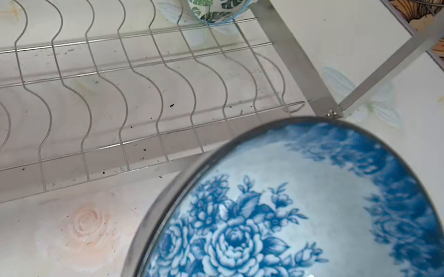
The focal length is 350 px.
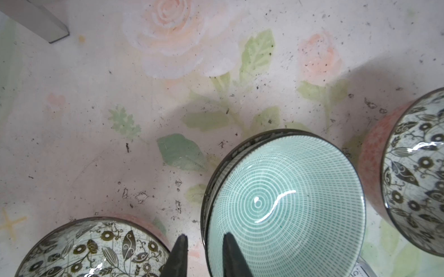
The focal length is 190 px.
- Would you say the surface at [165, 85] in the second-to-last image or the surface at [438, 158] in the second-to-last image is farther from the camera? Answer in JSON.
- {"estimate": "surface at [438, 158] in the second-to-last image"}
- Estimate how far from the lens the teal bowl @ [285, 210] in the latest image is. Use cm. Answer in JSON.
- {"estimate_cm": 17.1}
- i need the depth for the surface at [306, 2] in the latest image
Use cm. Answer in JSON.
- {"estimate_cm": 19.5}
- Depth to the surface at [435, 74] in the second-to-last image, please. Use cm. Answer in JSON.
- {"estimate_cm": 62.0}
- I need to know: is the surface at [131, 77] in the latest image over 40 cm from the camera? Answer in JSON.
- {"estimate": false}
